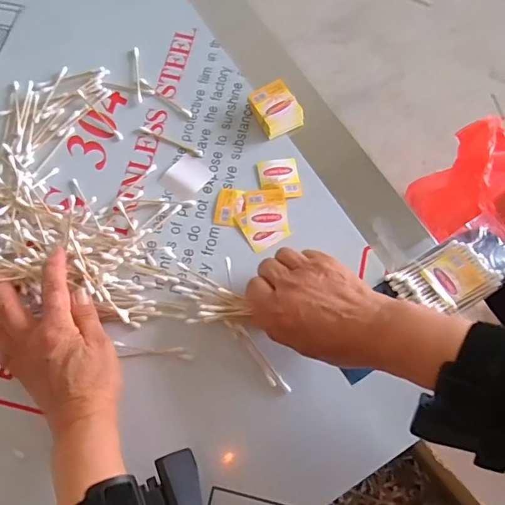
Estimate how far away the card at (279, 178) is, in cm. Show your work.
Endpoints: (258, 178), (299, 178)
Real size ≈ 4.1 cm
Size in pixels = 299 - 258 = 41 px
Focal length ≈ 470 px
Distance = focal length · real size / size in pixels = 470 · 4.1 / 41 = 47.0 cm
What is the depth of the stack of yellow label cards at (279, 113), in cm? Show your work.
Endpoints: (264, 85), (288, 132)
Real size ≈ 5.4 cm
Size in pixels = √((288 - 264)² + (132 - 85)²) = 53 px
Distance = focal length · real size / size in pixels = 470 · 5.4 / 53 = 47.9 cm
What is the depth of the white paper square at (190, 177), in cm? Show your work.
Endpoints: (168, 191), (200, 159)
Real size ≈ 4.5 cm
Size in pixels = √((200 - 168)² + (191 - 159)²) = 45 px
Distance = focal length · real size / size in pixels = 470 · 4.5 / 45 = 47.0 cm
